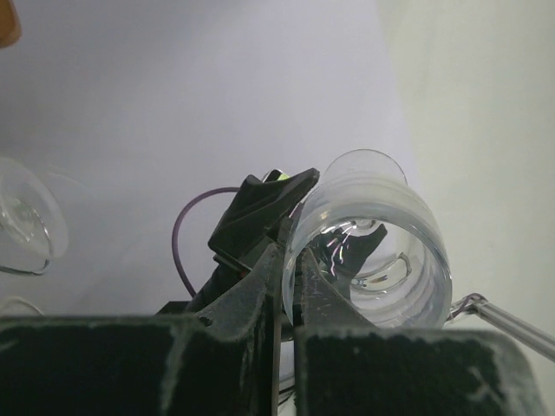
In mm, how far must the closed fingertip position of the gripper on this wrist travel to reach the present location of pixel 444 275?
67

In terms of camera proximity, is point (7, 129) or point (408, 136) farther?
point (408, 136)

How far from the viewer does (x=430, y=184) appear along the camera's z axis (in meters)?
0.94

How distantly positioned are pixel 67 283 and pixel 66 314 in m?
0.06

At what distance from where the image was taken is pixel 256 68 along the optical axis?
0.71 m

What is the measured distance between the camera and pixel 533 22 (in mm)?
924

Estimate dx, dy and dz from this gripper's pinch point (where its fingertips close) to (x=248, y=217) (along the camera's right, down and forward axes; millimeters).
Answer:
(-24, -12, 92)

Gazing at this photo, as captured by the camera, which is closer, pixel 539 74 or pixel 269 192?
pixel 269 192

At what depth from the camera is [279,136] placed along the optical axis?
2.417 ft

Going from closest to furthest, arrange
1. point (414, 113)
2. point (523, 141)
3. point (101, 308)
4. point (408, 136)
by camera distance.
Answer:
1. point (101, 308)
2. point (408, 136)
3. point (414, 113)
4. point (523, 141)

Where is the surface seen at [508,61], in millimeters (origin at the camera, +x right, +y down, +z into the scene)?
(607, -385, 931)

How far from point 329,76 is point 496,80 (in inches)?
20.22

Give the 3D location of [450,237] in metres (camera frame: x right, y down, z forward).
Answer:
(0.469, 0.081, 0.976)

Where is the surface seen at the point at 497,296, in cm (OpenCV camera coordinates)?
(64.7, 26.1, 104.4)

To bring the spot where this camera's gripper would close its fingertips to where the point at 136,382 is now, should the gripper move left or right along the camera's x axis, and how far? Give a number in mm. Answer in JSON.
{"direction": "left", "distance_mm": 18}

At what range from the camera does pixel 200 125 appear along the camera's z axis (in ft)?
2.32

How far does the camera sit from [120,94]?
2.226 ft

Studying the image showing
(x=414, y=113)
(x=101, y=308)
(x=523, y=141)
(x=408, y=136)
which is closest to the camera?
(x=101, y=308)

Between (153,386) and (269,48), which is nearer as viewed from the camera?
(153,386)

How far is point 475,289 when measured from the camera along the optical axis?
1.02 m

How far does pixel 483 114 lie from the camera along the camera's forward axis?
0.94m

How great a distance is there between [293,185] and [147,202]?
534mm

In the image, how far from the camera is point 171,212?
71.9 cm

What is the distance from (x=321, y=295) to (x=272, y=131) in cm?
66.3

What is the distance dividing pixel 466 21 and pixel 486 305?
2.265 feet

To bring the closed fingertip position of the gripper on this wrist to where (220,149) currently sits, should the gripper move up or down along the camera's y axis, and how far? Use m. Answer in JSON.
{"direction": "up", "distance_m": 0.129}

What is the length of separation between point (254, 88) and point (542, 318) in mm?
1107
